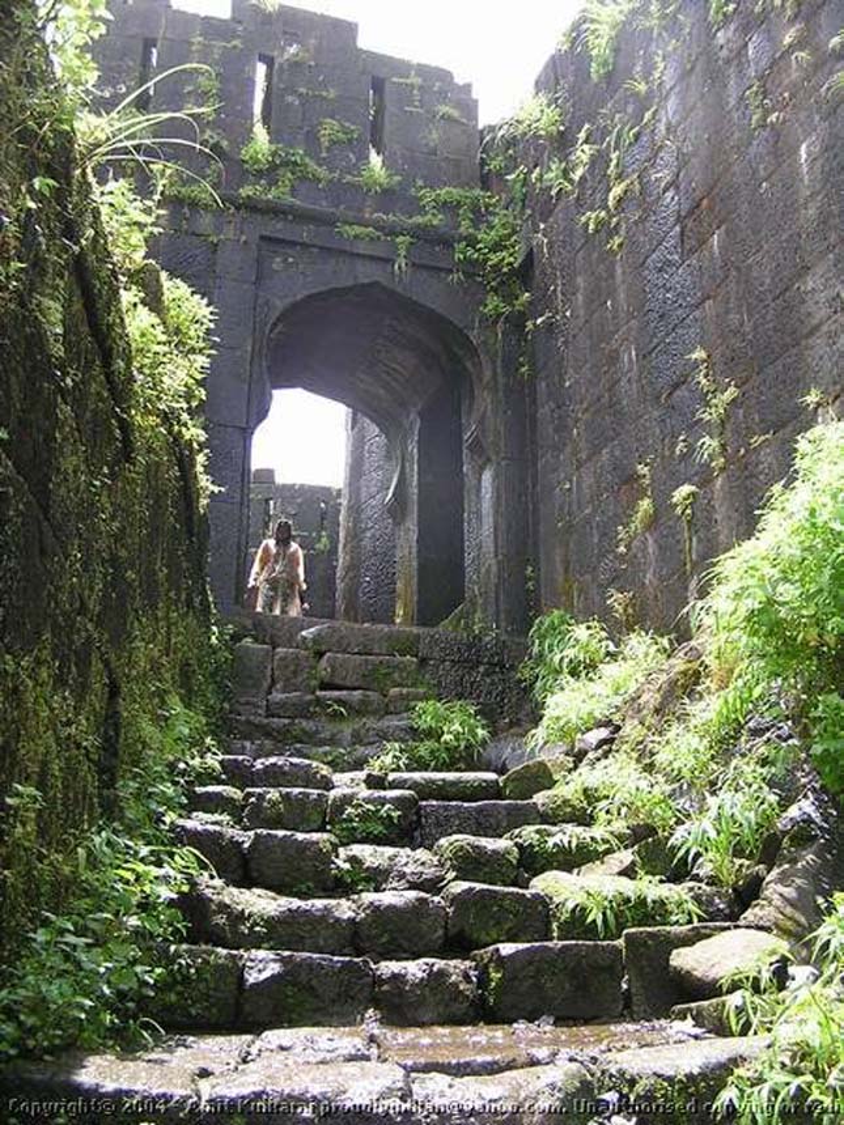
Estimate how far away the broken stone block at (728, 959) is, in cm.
345.1
